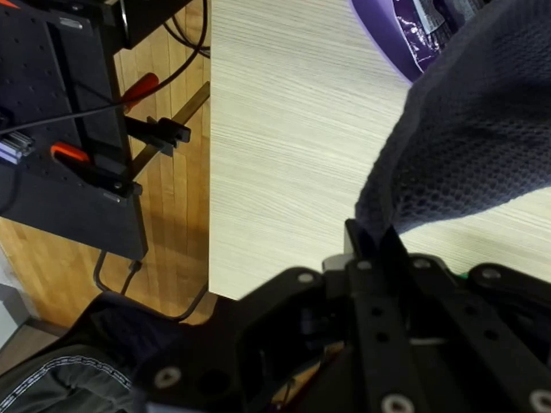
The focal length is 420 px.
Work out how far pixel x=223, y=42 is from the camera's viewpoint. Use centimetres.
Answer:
45 cm, roughly.
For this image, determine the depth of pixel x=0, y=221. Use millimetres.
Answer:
2532 mm, roughly.
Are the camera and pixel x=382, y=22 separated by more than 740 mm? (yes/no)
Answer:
no
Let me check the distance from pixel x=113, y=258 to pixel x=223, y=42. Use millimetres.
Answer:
They're about 2170 mm apart.
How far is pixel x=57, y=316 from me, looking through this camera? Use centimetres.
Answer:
Roughly 334 cm from the viewpoint.
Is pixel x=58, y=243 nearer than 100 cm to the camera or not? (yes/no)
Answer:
no
